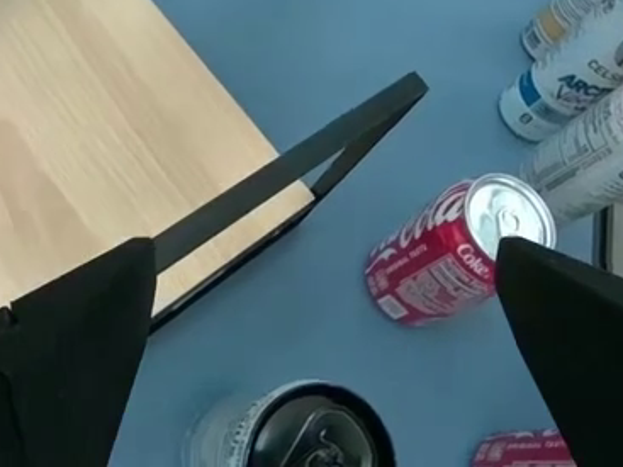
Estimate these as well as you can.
Forward gap along the tool axis between gripper tips and the silver can at x=289, y=430, in meters?

0.045 m.

How much should the claw move across and up or down to aim at the silver can at x=289, y=430, in meters?

Left by 0.006 m / down by 0.089 m.

